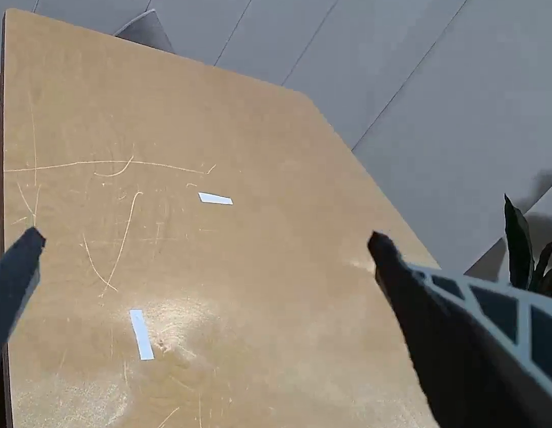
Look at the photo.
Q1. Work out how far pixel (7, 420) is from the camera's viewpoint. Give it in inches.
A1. About 11.9 inches.

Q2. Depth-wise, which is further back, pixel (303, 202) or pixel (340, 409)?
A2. Pixel (303, 202).

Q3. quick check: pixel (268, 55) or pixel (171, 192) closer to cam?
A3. Pixel (171, 192).

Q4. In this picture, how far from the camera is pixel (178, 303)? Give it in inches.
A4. About 17.2 inches.

